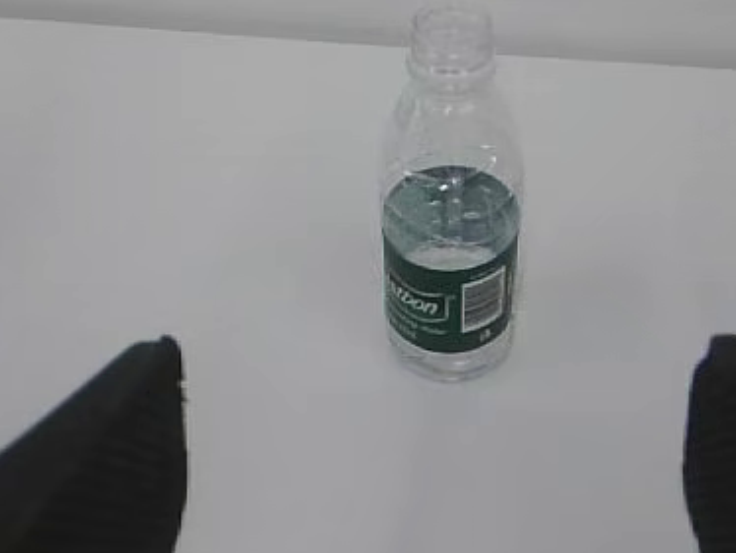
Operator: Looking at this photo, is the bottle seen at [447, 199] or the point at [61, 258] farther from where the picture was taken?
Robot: The point at [61, 258]
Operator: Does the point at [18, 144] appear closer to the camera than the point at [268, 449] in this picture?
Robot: Nope
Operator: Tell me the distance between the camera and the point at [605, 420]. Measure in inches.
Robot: Roughly 16.7 inches
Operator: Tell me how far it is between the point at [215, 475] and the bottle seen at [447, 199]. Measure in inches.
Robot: Roughly 6.1 inches
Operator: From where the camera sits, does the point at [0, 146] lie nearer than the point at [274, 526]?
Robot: Nope
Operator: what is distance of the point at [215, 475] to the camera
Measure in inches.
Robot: Roughly 16.5 inches
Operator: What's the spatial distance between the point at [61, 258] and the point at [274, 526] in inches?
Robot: Roughly 7.7 inches
